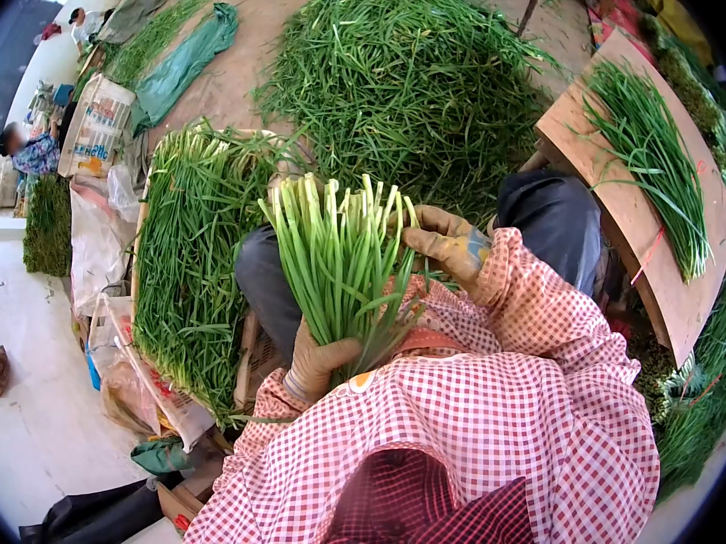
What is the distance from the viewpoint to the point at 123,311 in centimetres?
74.2

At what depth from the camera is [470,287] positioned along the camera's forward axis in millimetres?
285

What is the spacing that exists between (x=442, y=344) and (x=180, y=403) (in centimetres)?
88.2

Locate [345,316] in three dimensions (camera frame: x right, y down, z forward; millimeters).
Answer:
(-19, 50, 307)

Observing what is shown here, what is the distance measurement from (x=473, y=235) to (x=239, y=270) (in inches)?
13.25

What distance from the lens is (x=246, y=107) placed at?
90.6cm

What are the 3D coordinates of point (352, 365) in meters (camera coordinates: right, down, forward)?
(-0.012, 0.113, 0.323)

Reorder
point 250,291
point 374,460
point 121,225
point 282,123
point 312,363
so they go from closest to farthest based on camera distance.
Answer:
1. point 374,460
2. point 312,363
3. point 250,291
4. point 282,123
5. point 121,225

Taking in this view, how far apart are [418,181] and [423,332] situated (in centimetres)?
53.8

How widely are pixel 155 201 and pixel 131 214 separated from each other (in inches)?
25.88

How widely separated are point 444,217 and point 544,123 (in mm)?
255

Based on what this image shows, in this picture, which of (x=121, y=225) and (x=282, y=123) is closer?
(x=282, y=123)

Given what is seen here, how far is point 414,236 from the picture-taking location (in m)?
0.285

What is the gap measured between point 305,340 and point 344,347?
60mm

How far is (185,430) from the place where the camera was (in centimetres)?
63.9

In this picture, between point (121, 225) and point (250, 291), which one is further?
point (121, 225)

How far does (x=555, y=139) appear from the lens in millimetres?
312

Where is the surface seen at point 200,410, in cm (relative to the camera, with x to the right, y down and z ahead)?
(-52.0, 45.7, 70.8)

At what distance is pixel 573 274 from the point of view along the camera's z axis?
0.287 meters

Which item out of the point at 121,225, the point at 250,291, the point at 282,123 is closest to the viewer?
the point at 250,291

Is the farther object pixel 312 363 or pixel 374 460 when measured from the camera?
pixel 312 363

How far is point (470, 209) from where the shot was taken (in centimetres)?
72.3

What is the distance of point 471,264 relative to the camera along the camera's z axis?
26.7 cm
